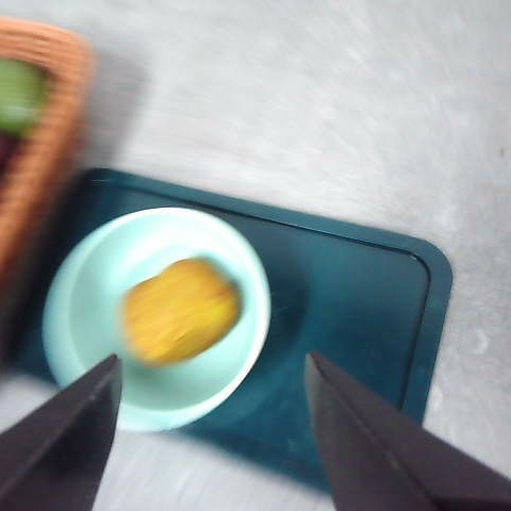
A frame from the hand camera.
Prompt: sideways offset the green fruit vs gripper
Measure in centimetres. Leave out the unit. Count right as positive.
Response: -13.8

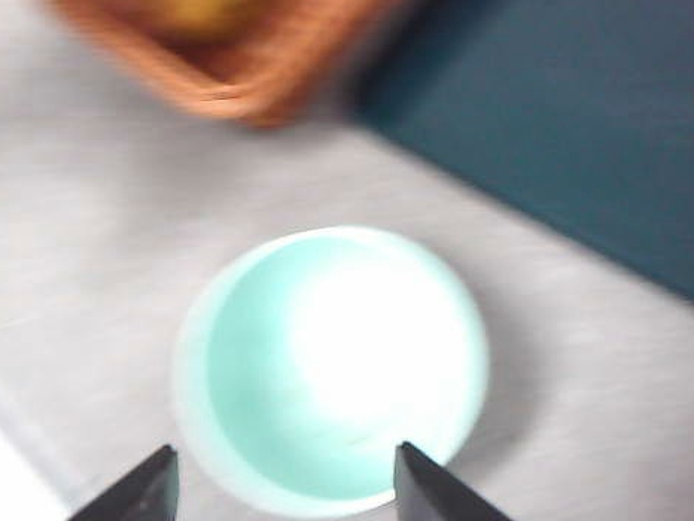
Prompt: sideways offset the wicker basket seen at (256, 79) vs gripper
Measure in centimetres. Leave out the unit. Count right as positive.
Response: -1.3

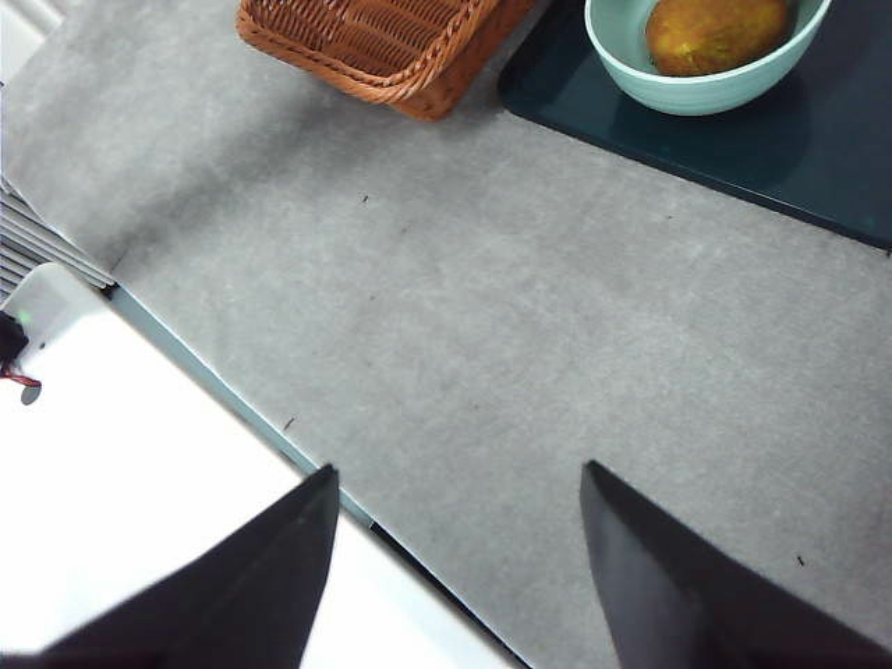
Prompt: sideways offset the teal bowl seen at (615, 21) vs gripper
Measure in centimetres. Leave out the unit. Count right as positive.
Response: 9.0

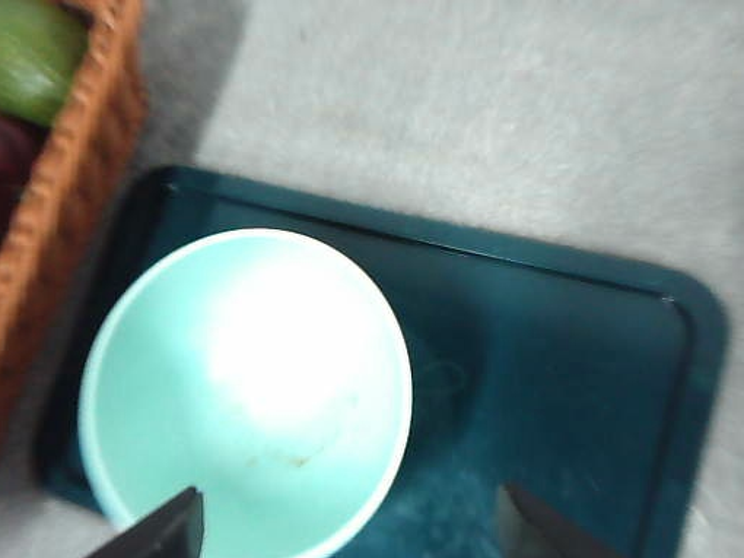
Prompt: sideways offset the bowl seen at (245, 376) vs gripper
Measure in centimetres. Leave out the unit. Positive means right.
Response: -4.5

